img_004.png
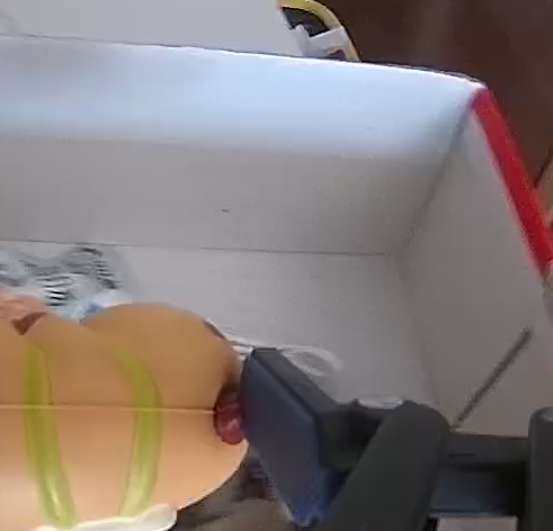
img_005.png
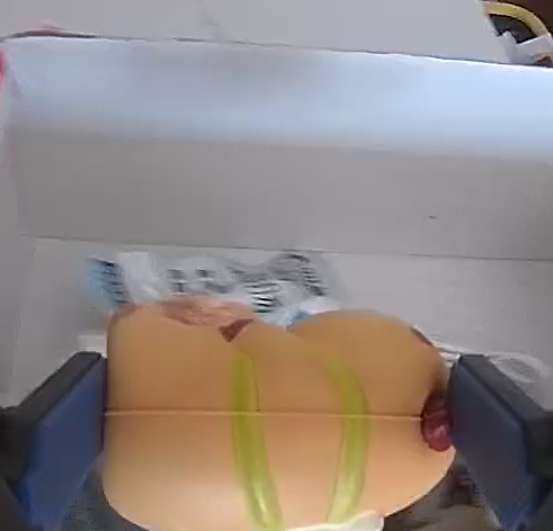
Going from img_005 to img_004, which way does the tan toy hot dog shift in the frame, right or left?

Left

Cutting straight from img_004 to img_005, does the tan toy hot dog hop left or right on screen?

Right

